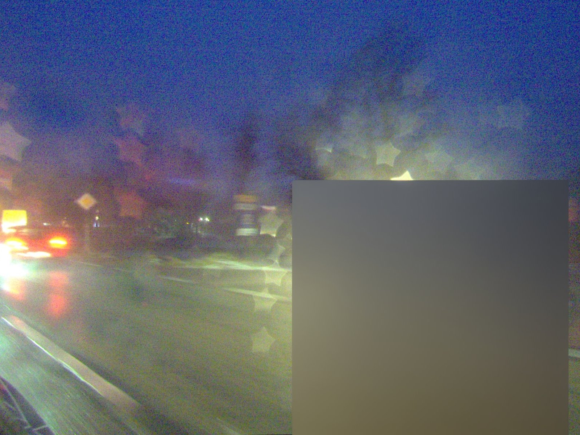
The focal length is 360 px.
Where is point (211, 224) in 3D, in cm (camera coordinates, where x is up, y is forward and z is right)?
(-102, 5306, -1150)

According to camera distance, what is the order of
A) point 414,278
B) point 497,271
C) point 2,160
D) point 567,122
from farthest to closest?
point 2,160 → point 567,122 → point 497,271 → point 414,278

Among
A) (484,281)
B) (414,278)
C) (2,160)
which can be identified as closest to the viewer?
(414,278)

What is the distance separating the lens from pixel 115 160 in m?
29.9

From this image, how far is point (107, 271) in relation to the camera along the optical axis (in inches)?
449

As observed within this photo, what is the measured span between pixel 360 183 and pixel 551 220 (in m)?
11.8

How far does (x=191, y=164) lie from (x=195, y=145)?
4.26 ft

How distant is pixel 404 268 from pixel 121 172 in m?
29.2

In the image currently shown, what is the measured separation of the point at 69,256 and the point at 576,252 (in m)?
24.6

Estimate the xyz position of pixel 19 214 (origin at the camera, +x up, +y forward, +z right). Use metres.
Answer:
(0.26, 30.73, -22.65)

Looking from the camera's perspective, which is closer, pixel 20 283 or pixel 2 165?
pixel 20 283

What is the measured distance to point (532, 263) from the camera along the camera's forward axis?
21524mm

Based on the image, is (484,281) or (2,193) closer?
(484,281)

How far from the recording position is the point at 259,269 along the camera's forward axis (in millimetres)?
12034

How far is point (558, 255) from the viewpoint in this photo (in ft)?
67.3

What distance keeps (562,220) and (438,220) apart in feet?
51.6

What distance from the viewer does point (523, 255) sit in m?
27.2

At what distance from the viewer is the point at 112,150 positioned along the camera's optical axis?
29388 mm

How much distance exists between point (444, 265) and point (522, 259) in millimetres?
18020

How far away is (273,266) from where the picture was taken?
1238 cm

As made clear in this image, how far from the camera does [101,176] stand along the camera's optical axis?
29.3 meters

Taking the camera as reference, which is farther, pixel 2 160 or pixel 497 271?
pixel 2 160

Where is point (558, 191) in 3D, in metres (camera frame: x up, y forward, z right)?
(1.48, 20.66, 15.57)
